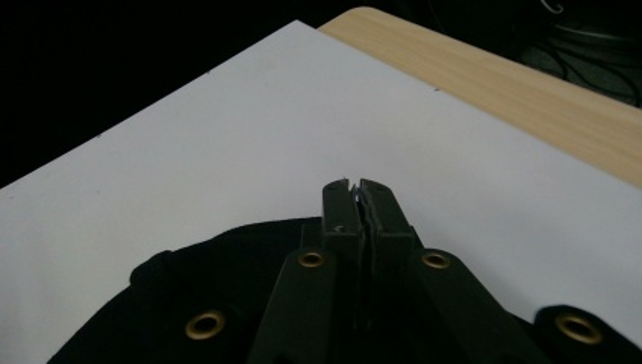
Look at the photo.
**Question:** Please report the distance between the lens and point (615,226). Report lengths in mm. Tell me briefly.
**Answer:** Estimated at 186 mm.

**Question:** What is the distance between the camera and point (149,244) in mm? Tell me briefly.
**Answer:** 233 mm, roughly.

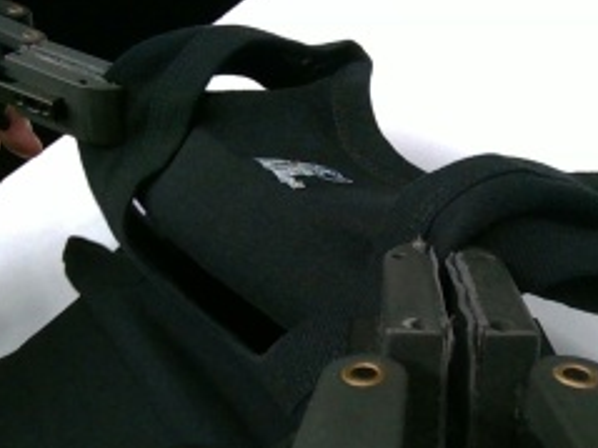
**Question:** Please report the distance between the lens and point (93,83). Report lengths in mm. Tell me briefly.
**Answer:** Estimated at 204 mm.

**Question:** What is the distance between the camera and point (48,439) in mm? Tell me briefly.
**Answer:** 287 mm, roughly.

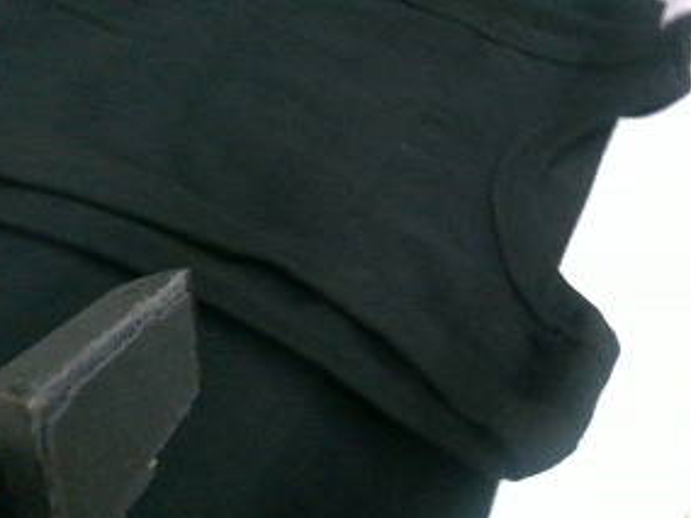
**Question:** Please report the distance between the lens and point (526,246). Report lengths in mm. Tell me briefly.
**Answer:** Estimated at 185 mm.

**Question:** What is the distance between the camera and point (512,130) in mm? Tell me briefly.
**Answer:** 213 mm, roughly.

